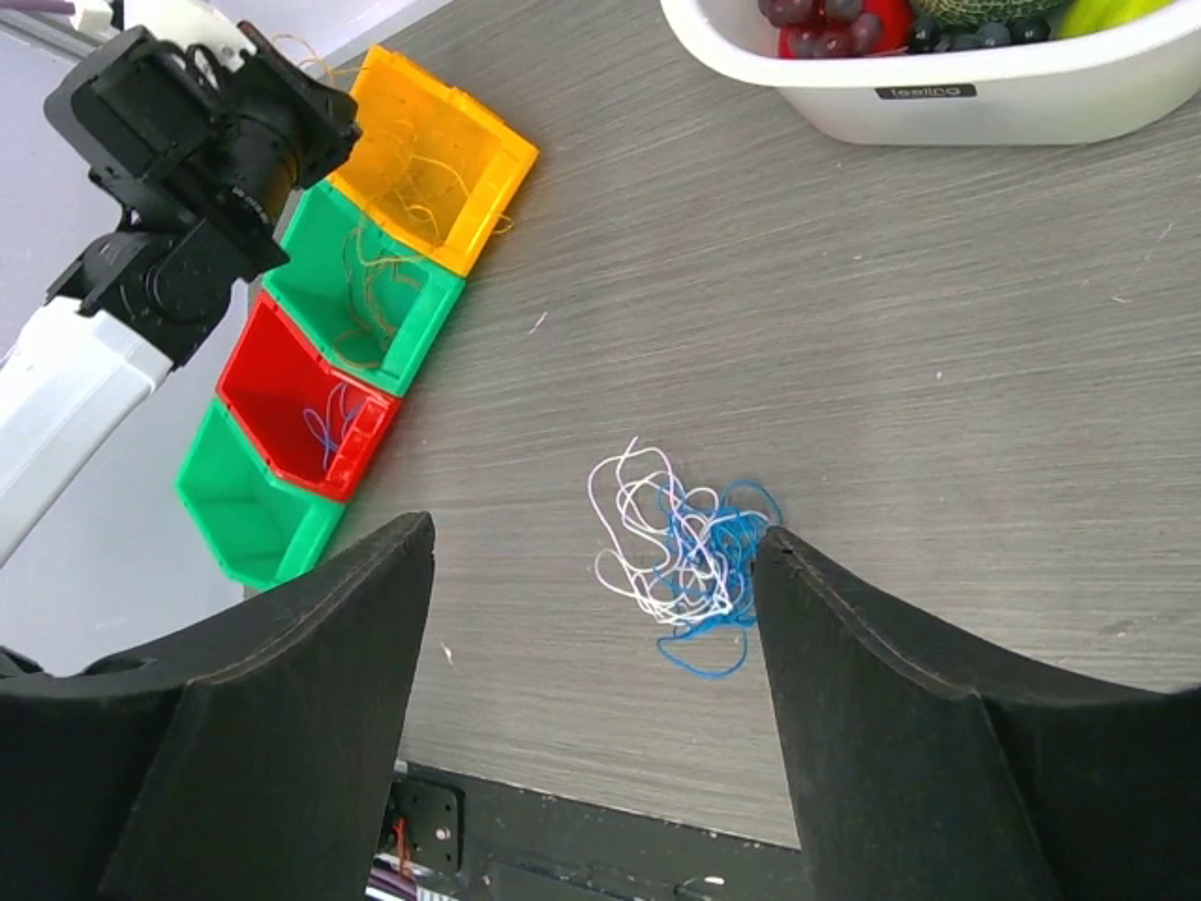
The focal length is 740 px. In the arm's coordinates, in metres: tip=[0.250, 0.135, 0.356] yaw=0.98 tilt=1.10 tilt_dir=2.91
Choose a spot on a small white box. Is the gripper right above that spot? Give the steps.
Small white box: at (1091, 89)
Spot straight below the gripper: (933, 536)
Error right in the picture ~ 0.092 m
Error up in the picture ~ 0.198 m
Picture right, in the arm's axes = (cos(yaw), sin(yaw)) = (cos(0.98), sin(0.98)) = (0.557, 0.830)
Picture up, in the arm's axes = (-sin(yaw), cos(yaw)) = (-0.830, 0.557)
Move = error right * picture right + error up * picture up = 0.092 * (0.557, 0.830) + 0.198 * (-0.830, 0.557) = (-0.113, 0.187) m
Target = tip + move = (0.250, 0.135) + (-0.113, 0.187) = (0.137, 0.322) m
Distance to move = sqrt((-0.113)**2 + 0.187**2) = 0.218 m
Lined up (within 0.02 m)? 0.218 >= 0.02, so no
